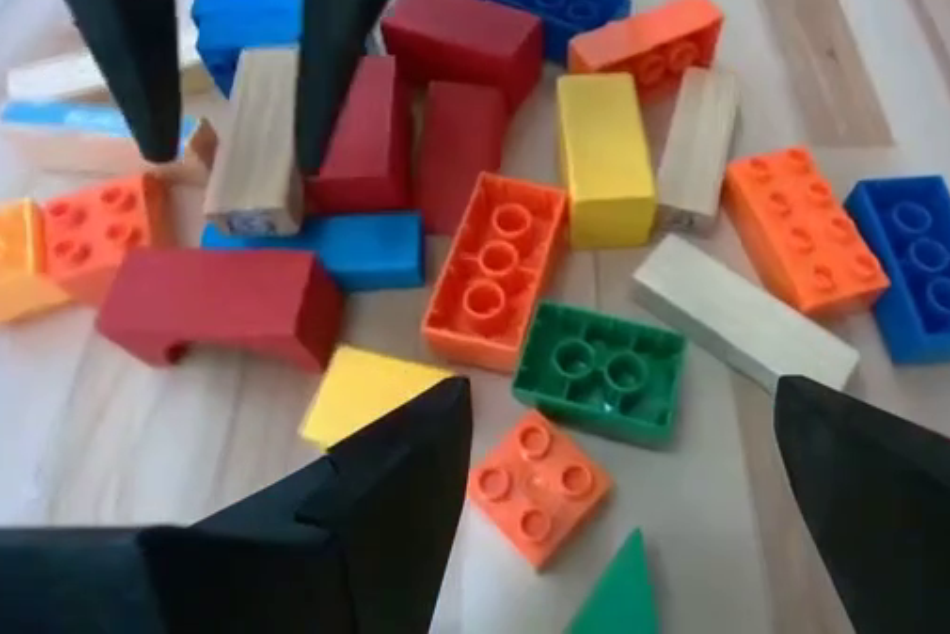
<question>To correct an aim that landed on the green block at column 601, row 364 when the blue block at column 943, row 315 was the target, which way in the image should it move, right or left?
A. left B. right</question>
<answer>B. right</answer>
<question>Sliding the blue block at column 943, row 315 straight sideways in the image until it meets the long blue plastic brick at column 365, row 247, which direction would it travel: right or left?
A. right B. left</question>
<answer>B. left</answer>
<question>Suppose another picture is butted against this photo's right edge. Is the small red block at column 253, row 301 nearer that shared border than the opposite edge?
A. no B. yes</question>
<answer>A. no</answer>
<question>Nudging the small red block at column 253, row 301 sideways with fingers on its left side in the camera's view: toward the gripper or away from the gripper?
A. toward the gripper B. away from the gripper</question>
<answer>A. toward the gripper</answer>
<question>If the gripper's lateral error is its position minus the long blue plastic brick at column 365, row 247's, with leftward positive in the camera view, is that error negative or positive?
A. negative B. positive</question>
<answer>A. negative</answer>
